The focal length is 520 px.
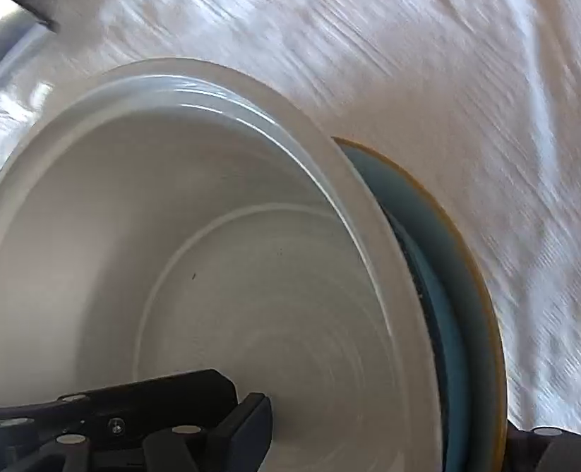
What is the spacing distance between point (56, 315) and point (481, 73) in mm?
226

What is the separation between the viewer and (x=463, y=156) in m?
0.248

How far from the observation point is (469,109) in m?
0.251

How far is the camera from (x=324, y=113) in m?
0.314

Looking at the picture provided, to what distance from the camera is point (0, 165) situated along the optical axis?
1.834ft

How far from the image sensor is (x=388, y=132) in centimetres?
28.1

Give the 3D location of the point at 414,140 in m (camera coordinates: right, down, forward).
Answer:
(0.064, -0.051, 0.269)

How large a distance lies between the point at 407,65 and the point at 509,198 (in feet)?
0.340

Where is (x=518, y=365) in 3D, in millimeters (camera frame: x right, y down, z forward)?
(97, 55, 205)

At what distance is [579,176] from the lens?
0.681 ft

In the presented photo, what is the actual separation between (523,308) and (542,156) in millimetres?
71

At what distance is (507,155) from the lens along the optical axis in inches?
9.15

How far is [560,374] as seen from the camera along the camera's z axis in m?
0.192

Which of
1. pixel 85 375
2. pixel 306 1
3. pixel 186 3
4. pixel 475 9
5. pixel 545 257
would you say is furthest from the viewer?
pixel 186 3

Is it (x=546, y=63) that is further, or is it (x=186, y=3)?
(x=186, y=3)

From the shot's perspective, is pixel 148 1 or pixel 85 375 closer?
pixel 85 375

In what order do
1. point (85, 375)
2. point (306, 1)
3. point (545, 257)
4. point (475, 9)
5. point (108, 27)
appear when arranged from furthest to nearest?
point (108, 27) > point (306, 1) > point (475, 9) > point (545, 257) > point (85, 375)

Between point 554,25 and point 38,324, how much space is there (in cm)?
26.2

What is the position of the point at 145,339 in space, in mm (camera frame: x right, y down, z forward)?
(-44, 30, 153)

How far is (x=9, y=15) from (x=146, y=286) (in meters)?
0.441

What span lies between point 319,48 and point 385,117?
8.2cm

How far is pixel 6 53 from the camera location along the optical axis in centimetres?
49.5

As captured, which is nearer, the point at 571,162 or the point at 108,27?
the point at 571,162
